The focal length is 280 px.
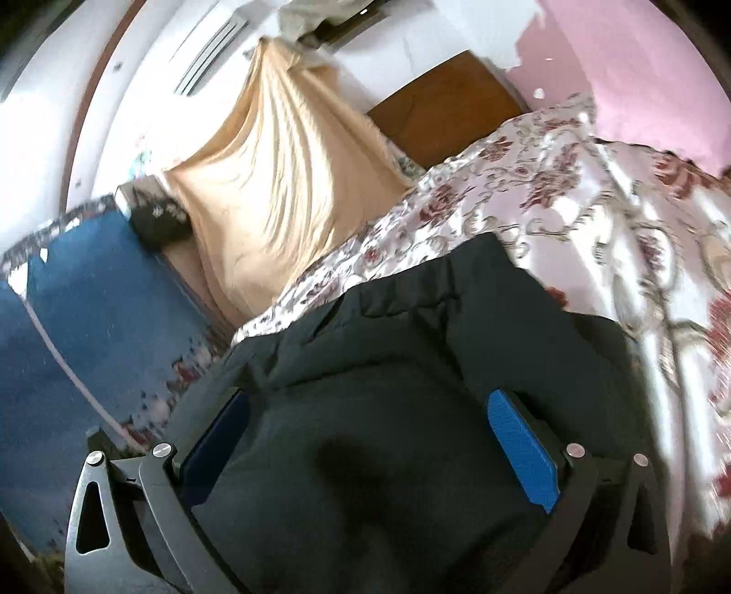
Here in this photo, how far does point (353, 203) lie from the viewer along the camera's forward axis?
46.71 inches

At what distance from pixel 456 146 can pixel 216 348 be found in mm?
1565

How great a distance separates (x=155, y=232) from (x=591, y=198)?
1.648 meters

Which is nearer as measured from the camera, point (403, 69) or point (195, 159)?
point (403, 69)

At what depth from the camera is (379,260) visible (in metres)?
0.581

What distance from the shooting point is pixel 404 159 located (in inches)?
50.54

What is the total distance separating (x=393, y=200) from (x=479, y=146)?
0.499 m

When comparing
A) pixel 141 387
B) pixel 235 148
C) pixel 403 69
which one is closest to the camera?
pixel 141 387

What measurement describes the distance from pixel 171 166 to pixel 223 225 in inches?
28.68

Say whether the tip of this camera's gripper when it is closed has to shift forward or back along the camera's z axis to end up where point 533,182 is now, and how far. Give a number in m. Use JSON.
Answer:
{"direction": "forward", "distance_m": 0.251}

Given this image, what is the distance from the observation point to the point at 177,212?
1.257 metres

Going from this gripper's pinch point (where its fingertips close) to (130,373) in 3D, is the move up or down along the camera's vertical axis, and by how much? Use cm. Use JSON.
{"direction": "down", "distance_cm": 21.9}

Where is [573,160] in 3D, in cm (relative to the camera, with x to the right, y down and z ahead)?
(28.1, -20.3, 26.8)

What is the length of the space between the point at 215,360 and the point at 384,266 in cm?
105.8

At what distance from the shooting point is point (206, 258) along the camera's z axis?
1.351 metres

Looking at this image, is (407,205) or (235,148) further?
(235,148)

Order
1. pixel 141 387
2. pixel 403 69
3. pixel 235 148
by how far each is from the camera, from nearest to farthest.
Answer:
pixel 141 387 → pixel 403 69 → pixel 235 148

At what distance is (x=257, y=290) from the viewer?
123.8 centimetres

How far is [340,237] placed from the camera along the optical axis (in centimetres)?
111.6

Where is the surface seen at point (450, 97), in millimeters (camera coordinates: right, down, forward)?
(422, -1076, 1090)

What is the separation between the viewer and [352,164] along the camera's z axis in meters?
1.234

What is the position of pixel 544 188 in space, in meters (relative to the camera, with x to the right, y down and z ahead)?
(0.260, -0.176, 0.327)

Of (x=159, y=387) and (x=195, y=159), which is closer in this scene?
(x=159, y=387)

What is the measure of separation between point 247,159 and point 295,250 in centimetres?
72.4

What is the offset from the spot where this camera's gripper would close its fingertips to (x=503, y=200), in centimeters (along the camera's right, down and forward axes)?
(22.2, -21.4, 27.2)

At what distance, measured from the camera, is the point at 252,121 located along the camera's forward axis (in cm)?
129.4

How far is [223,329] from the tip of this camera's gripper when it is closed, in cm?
148.5
